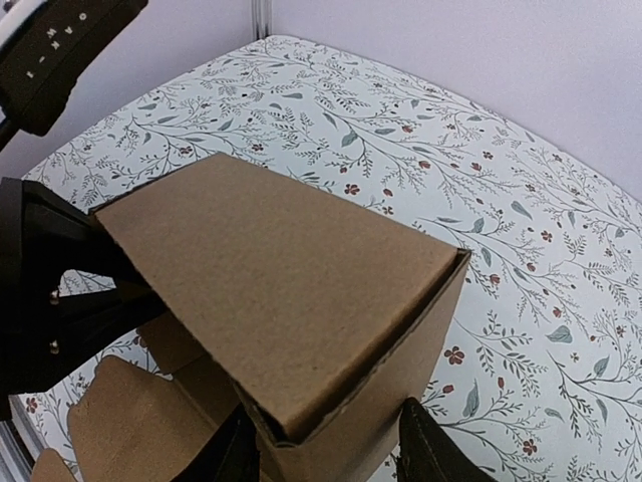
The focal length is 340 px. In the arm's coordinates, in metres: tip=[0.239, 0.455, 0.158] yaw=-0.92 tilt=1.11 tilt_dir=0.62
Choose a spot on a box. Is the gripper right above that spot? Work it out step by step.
Box: at (311, 303)
Going straight down, the gripper lands at: (326, 415)
Error right in the picture ~ -0.004 m
Error up in the picture ~ 0.014 m
Picture right, in the arm's axes = (cos(yaw), sin(yaw)) = (cos(-0.92), sin(-0.92)) = (0.606, -0.796)
Picture up, in the arm's axes = (-sin(yaw), cos(yaw)) = (0.796, 0.606)
Move = error right * picture right + error up * picture up = -0.004 * (0.606, -0.796) + 0.014 * (0.796, 0.606) = (0.009, 0.012) m
New position = tip + move = (0.239, 0.455) + (0.009, 0.012) = (0.248, 0.467) m
Distance to move = sqrt(0.009**2 + 0.012**2) = 0.015 m
Lined up (within 0.02 m)? 0.015 < 0.02, so yes
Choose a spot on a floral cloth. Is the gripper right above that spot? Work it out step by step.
Floral cloth: at (534, 391)
Going straight down, the gripper lands at: (326, 415)
Error right in the picture ~ 0.185 m
Error up in the picture ~ 0.025 m
Picture right, in the arm's axes = (cos(yaw), sin(yaw)) = (cos(-0.92), sin(-0.92)) = (0.606, -0.796)
Picture up, in the arm's axes = (-sin(yaw), cos(yaw)) = (0.796, 0.606)
Move = error right * picture right + error up * picture up = 0.185 * (0.606, -0.796) + 0.025 * (0.796, 0.606) = (0.132, -0.132) m
New position = tip + move = (0.239, 0.455) + (0.132, -0.132) = (0.371, 0.323) m
Distance to move = sqrt(0.132**2 + (-0.132)**2) = 0.187 m
Lined up (within 0.02 m)? 0.187 >= 0.02, so no
